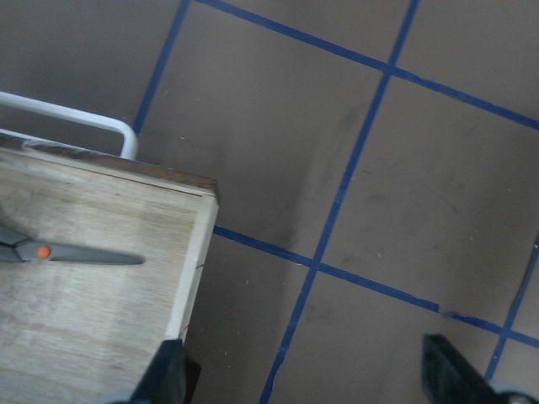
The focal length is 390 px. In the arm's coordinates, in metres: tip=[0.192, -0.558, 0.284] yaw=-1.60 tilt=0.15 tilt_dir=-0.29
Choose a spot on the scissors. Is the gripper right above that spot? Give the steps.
Scissors: pixel (18, 247)
Spot straight below the gripper: (274, 263)
Offset right in the image ~ -0.219 m
Offset up in the image ~ 0.032 m
Image right, in the arm's axes = (cos(yaw), sin(yaw)) = (cos(-1.60), sin(-1.60)) = (-0.029, -1.000)
Image up, in the arm's axes = (-sin(yaw), cos(yaw)) = (1.000, -0.029)
Move = offset right * image right + offset up * image up = -0.219 * (-0.029, -1.000) + 0.032 * (1.000, -0.029) = (0.038, 0.218) m
Goal = tip + move = (0.192, -0.558) + (0.038, 0.218) = (0.230, -0.340) m
Distance to move = sqrt(0.038**2 + 0.218**2) = 0.221 m
Lined up (within 0.02 m)? 0.221 >= 0.02, so no
